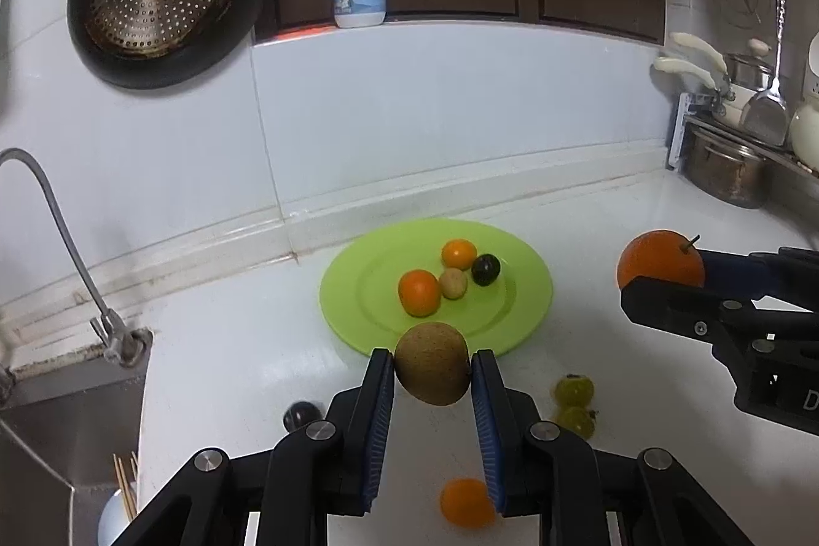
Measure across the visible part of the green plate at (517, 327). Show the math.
Physical span ≈ 22.1 cm
Opposite edges: (319, 287), (553, 287)
Span in the image = 553 - 319 = 234 px
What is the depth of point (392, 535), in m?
0.183
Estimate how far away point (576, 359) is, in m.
0.292
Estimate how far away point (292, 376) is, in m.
0.287
